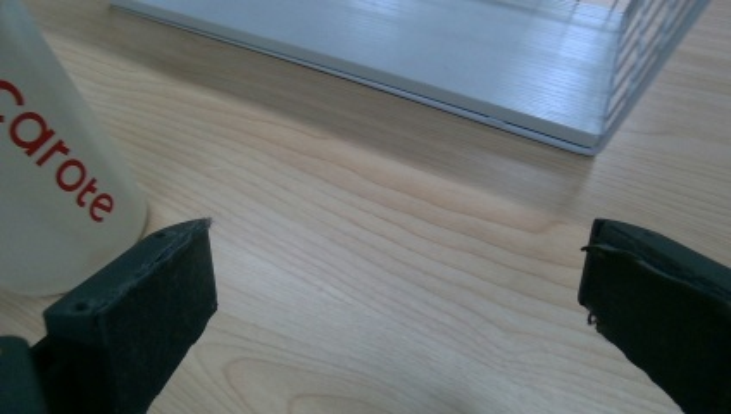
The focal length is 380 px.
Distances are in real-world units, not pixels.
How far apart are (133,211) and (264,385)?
0.331 ft

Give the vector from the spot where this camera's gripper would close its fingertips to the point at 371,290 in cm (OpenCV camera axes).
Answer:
(-0.6, 2.9, 5.7)

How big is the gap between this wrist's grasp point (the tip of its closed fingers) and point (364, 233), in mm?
75

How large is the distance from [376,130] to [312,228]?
7.9cm

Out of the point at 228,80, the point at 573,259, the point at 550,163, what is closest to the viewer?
the point at 573,259

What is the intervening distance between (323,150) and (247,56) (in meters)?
0.12

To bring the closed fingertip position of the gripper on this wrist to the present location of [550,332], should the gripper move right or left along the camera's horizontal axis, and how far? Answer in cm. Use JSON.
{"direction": "right", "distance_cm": 7.0}

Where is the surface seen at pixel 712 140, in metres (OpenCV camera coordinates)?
(0.208, -0.040, 0.222)

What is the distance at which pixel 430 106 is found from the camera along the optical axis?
240 mm

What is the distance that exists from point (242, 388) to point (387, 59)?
0.681 ft

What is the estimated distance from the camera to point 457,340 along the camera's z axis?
0.510 ft

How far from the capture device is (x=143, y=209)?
0.18 meters

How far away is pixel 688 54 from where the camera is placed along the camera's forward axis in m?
0.27

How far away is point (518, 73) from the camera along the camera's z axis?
9.35 inches

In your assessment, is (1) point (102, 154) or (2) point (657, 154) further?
(2) point (657, 154)

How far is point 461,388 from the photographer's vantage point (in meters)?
0.14

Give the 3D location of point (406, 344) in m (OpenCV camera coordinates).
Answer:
(0.017, 0.056, 0.155)

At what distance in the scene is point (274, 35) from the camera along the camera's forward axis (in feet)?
0.88

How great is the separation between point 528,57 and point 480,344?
19.2 centimetres

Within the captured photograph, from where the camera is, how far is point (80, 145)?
13.8 cm

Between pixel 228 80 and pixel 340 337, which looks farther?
pixel 228 80

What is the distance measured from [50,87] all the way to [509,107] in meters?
0.21

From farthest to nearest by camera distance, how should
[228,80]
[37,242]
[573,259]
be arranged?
[228,80], [573,259], [37,242]

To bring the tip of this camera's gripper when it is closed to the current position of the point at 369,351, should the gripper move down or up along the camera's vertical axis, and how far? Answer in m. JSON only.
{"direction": "down", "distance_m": 0.051}

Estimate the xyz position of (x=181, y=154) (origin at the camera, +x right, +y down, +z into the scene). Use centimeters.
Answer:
(-10.8, -3.2, 22.1)

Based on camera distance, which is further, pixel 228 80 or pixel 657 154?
pixel 228 80

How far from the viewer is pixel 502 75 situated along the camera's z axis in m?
0.24
